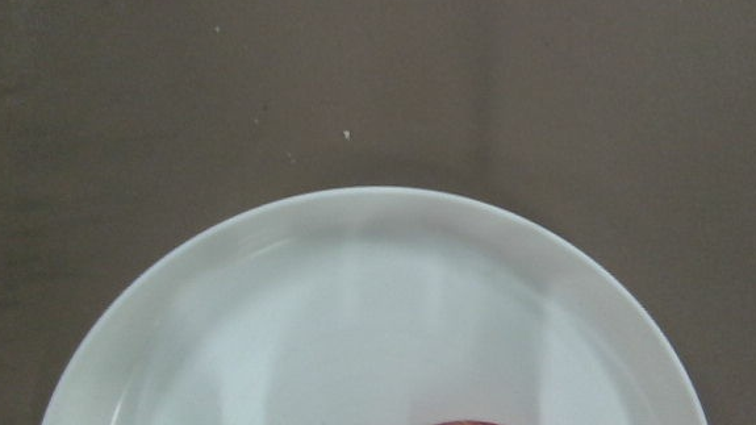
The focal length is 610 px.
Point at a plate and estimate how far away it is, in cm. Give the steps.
Pixel: (331, 323)
Edge pixels: (70, 363), (680, 363)
Apparent span = 680 - 70 = 610 px
Physical span ≈ 15.9 cm
Distance from the camera = focal length * physical span / apparent span = 610 * 15.9 / 610 = 15.9 cm
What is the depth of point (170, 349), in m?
0.173
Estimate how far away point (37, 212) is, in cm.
17.9
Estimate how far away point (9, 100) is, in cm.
17.9
